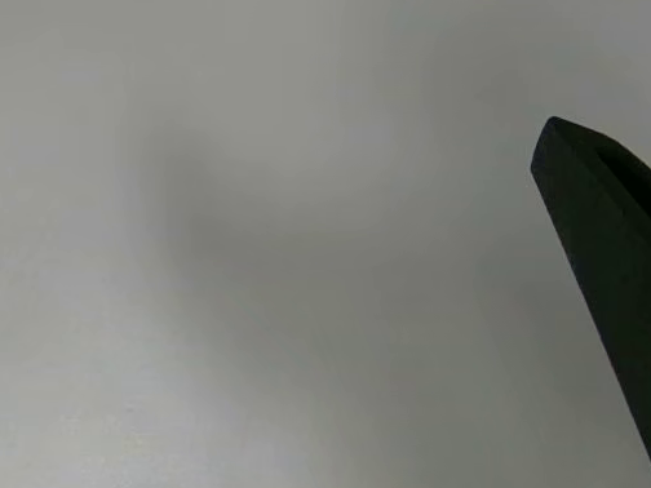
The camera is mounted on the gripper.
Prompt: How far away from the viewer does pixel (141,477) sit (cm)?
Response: About 23.7 cm

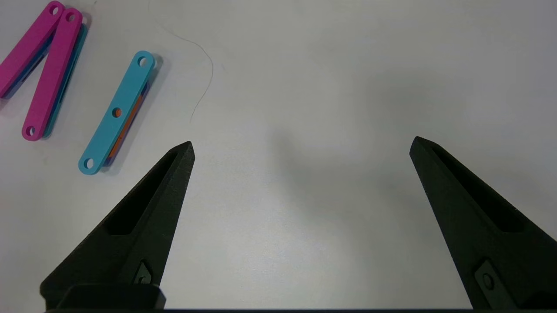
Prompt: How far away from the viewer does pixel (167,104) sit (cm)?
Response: About 25.2 cm

